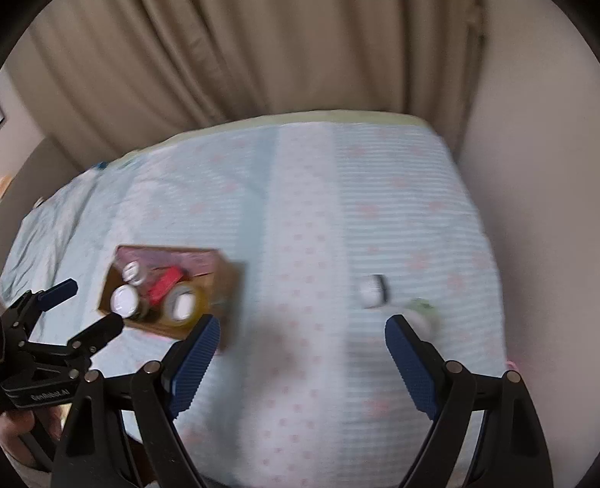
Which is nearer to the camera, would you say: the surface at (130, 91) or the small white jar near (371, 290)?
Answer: The small white jar near (371, 290)
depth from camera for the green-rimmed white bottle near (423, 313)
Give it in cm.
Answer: 30.9 centimeters
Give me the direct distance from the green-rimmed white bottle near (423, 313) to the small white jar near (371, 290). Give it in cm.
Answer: 9.4 centimeters
